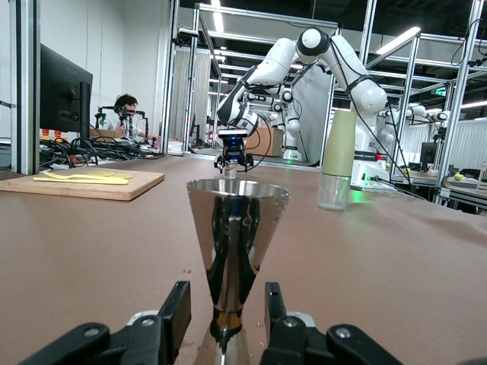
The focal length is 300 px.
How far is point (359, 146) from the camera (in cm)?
117.1
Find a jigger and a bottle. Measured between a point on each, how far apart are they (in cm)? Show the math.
Jigger: pixel (237, 213), depth ≈ 11.4 cm
Bottle: pixel (335, 178), depth ≈ 68.3 cm
Offset across the image ≈ 21.3 cm
Depth offset = 68.3 - 11.4 = 56.9 cm
Distance = √(offset across the image² + depth offset²) = √(21.3² + 56.9²) = 60.8 cm
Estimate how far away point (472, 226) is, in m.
0.666
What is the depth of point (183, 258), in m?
0.332
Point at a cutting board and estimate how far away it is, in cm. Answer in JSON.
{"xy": [100, 192], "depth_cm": 56.3}
